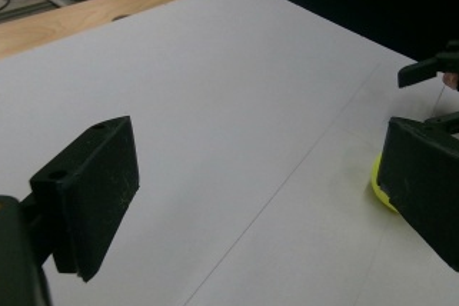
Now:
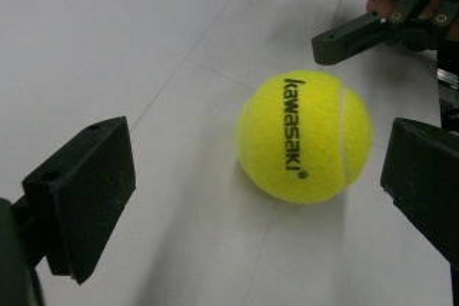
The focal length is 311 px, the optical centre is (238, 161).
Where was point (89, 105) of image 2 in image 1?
[281, 139]
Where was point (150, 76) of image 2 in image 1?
[313, 129]
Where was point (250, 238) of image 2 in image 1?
[374, 231]
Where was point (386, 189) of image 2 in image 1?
on the gripper
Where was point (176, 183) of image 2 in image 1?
[330, 191]
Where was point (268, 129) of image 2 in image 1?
hidden
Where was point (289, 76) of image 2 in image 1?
hidden
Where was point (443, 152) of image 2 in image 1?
on the gripper
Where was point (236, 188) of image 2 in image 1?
[365, 202]
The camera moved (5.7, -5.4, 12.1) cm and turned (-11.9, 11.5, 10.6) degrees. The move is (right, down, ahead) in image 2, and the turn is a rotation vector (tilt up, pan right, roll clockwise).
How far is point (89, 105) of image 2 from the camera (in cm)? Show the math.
Match in image 1: (281, 139)
Lens distortion: small
Without the rotation = (281, 139) rotated by (11.9, -11.5, -10.6) degrees = (208, 71)
Shift in x = 208 − 89 = 119 px
Pixels from centre = 208 − 238 = -30 px
Depth = (focal length × move right − pixels from centre × move ahead) ÷ shift = (311 × 5.7 − (-30) × 12.1) ÷ 119 = (1772.7 − (-363)) ÷ 119 = 2135.7 ÷ 119 = 17.9 cm
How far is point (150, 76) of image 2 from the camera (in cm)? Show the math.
Match in image 1: (313, 129)
Lens distortion: small
Without the rotation = (313, 129) rotated by (11.9, -11.5, -10.6) degrees = (238, 55)
Shift in x = 238 − 150 = 88 px
Pixels from centre = 238 − 238 = 0 px
Depth = (focal length × move right − pixels from centre × move ahead) ÷ shift = (311 × 5.7 − 0 × 12.1) ÷ 88 = (1772.7 − 0) ÷ 88 = 1772.7 ÷ 88 = 20.1 cm
